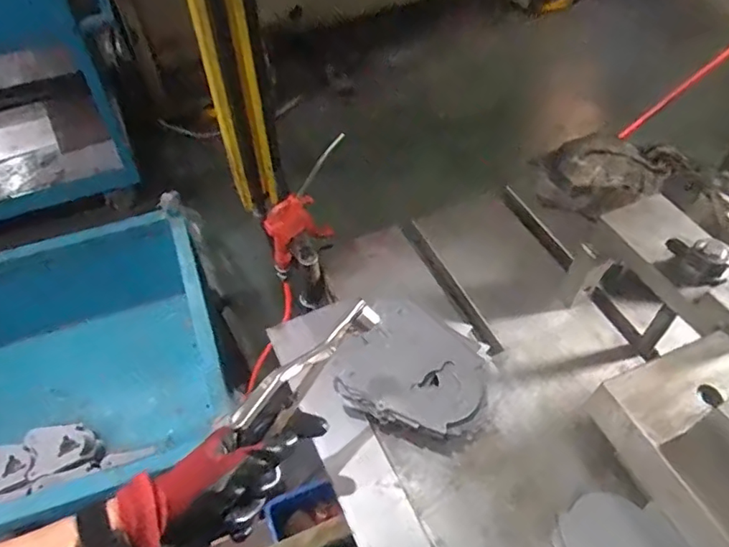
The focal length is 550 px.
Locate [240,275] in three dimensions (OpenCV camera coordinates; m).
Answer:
(-0.447, 0.006, 1.948)

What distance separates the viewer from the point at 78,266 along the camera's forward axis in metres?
1.52

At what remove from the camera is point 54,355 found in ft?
5.49

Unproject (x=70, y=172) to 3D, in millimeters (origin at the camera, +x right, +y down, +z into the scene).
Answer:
(-1156, -397, 2089)

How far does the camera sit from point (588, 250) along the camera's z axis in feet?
2.05

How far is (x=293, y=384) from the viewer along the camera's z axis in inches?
18.41

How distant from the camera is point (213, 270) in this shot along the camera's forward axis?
73.67 inches

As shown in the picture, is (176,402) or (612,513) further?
(176,402)

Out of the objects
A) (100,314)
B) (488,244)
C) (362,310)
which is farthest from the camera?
(100,314)

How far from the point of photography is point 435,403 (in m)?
0.57

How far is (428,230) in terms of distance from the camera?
0.81 meters

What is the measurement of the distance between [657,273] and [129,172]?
190.7cm

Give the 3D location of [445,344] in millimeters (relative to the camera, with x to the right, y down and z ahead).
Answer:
(88, 78, 607)

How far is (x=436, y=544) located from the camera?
525 millimetres

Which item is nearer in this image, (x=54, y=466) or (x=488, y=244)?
(x=488, y=244)

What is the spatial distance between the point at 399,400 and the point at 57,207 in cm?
185.1

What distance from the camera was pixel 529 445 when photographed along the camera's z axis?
587 millimetres

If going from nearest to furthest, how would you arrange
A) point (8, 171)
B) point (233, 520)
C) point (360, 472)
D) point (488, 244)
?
point (233, 520) → point (360, 472) → point (488, 244) → point (8, 171)

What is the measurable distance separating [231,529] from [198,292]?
3.748 ft

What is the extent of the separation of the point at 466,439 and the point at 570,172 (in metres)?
0.44

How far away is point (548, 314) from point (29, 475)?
1277mm

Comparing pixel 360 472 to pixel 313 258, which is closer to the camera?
pixel 360 472

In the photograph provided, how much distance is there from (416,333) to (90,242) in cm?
119.1
